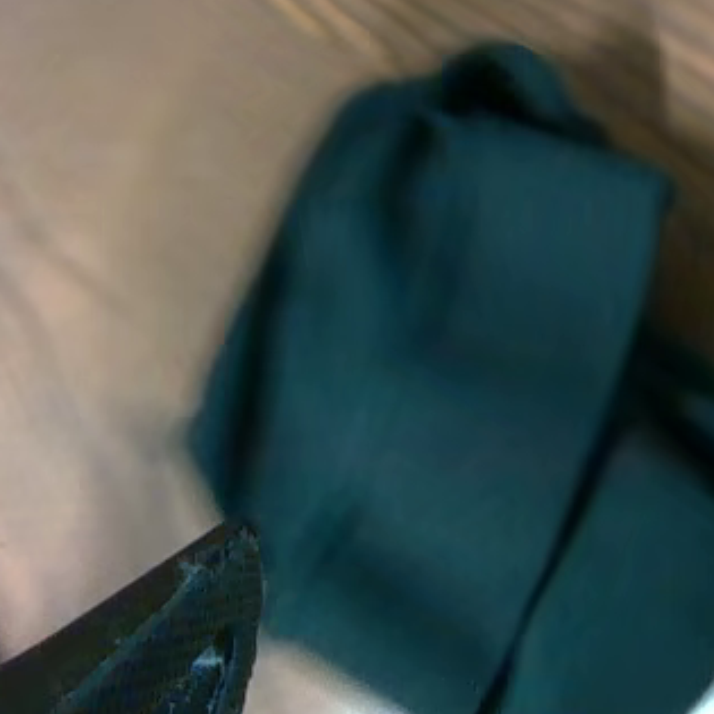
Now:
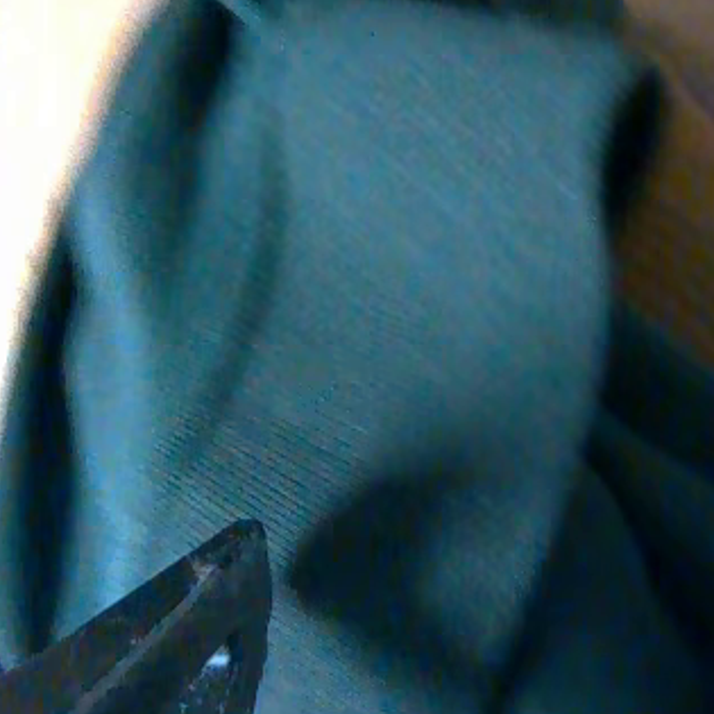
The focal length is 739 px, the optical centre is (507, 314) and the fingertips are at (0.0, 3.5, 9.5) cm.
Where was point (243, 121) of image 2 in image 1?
[436, 182]
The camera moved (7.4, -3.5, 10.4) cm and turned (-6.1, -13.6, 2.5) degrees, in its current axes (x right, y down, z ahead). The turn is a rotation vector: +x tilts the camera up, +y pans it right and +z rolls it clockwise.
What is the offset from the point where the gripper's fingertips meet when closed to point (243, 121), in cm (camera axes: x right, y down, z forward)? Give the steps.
Same point in image 1: (436, 182)
Lens distortion: small
Corrected for the turn = (436, 182) rotated by (6.1, 13.6, -2.5) degrees = (605, 97)
Shift in x = 605 − 243 = 362 px
Pixels from centre = 605 − 507 = 98 px
Depth = (focal length × move right − pixels from centre × move ahead) ÷ shift = (739 × 7.4 − 98 × 10.4) ÷ 362 = (5468.6 − 1019.2) ÷ 362 = 4449.4 ÷ 362 = 12.3 cm
Right of the camera = (x − centre x) × depth ÷ focal length = (243 − 507) × 12.3 ÷ 739 = -4.4 cm
Down from the camera = (y − centre y) × depth ÷ focal length = (121 − 314) × 12.3 ÷ 739 = -3.2 cm
Offset = (right, down, depth) − fingertips = (-4.4, -3.2, 12.3) − (0.0, 3.5, 9.5) = (-4.4, -6.7, 2.8) cm
Between the fingers? no
